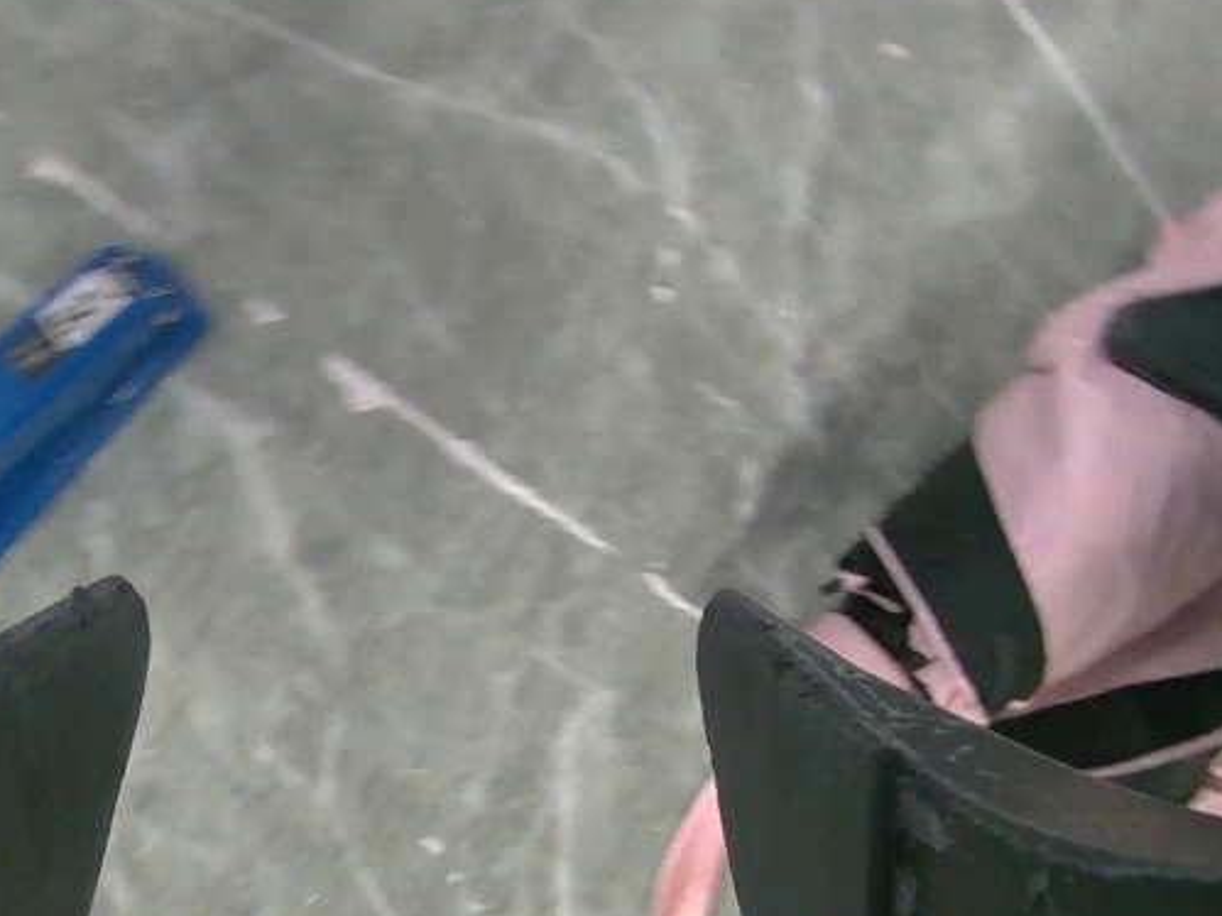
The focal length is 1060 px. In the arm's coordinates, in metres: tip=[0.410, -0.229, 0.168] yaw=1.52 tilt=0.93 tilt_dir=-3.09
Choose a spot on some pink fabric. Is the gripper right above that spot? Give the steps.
Pink fabric: at (1139, 500)
Spot straight below the gripper: (516, 560)
Gap right in the image ≈ 0.137 m
Gap up in the image ≈ 0.018 m
Image right, in the arm's axes = (cos(yaw), sin(yaw)) = (cos(1.52), sin(1.52)) = (0.051, 0.999)
Image up, in the arm's axes = (-sin(yaw), cos(yaw)) = (-0.999, 0.051)
Move = gap right × image right + gap up × image up = 0.137 × (0.051, 0.999) + 0.018 × (-0.999, 0.051) = (-0.011, 0.138) m
Target = tip + move = (0.410, -0.229) + (-0.011, 0.138) = (0.399, -0.091) m
Distance to move = √((-0.011)² + 0.138²) = 0.138 m
Lined up (within 0.02 m)? 0.138 ≥ 0.02, so no
